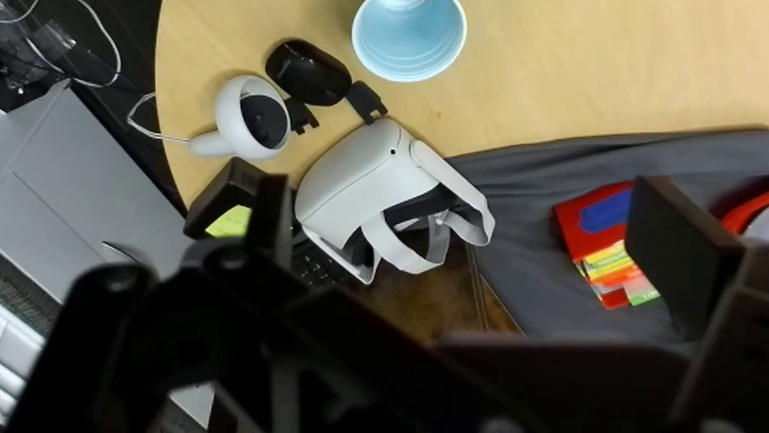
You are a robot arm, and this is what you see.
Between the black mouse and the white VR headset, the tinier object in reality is the black mouse.
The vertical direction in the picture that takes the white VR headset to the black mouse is up.
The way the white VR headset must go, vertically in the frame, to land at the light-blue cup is up.
